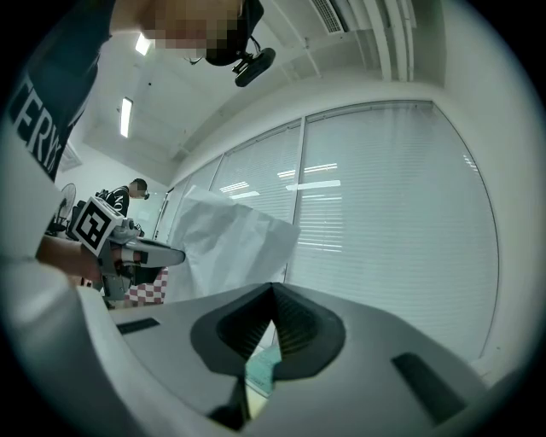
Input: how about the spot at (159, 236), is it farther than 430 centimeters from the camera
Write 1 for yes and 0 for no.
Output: 0
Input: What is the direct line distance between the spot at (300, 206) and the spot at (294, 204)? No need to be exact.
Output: ~4 centimeters
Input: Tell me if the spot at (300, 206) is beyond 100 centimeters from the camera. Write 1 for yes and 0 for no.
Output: 0
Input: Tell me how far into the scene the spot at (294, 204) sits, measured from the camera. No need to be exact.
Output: ~71 centimeters
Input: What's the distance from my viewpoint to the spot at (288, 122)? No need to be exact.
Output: ~95 centimeters
